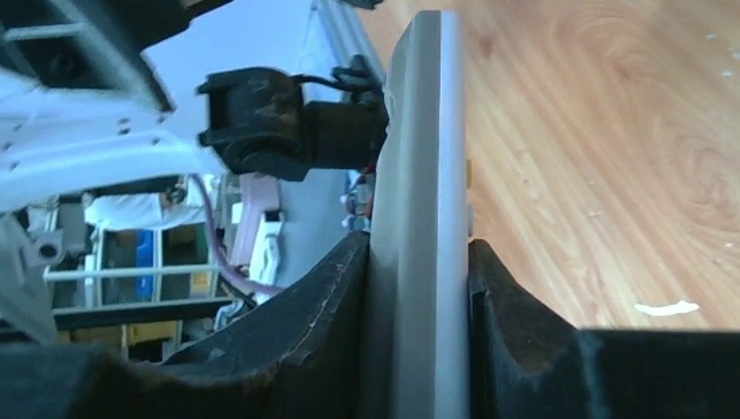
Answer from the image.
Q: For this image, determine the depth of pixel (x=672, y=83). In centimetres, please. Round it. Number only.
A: 23
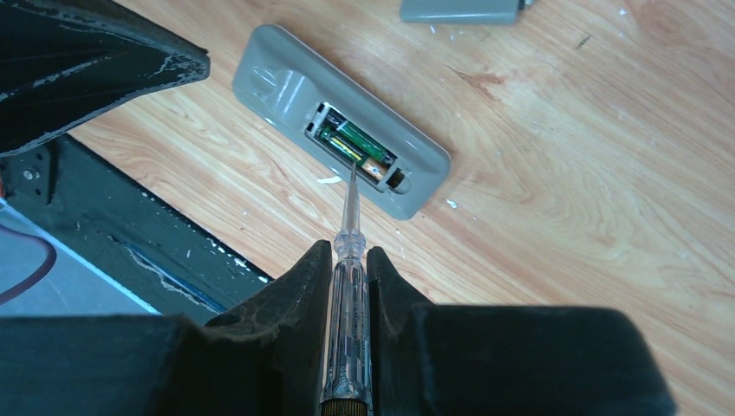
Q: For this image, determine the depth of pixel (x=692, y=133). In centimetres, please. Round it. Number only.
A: 17
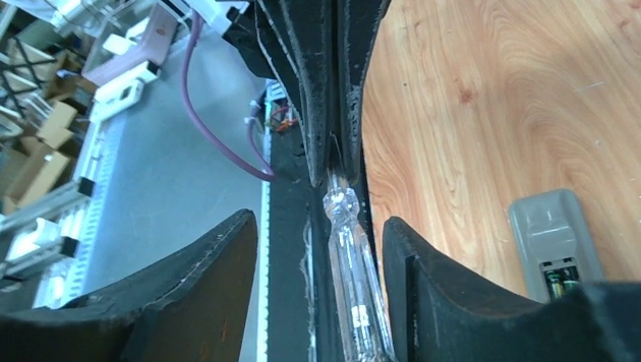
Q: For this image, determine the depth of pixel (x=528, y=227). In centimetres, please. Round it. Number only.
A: 31
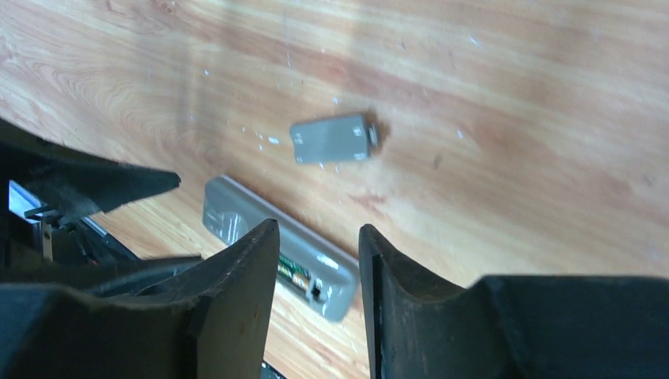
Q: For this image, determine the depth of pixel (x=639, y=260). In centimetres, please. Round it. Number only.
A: 14
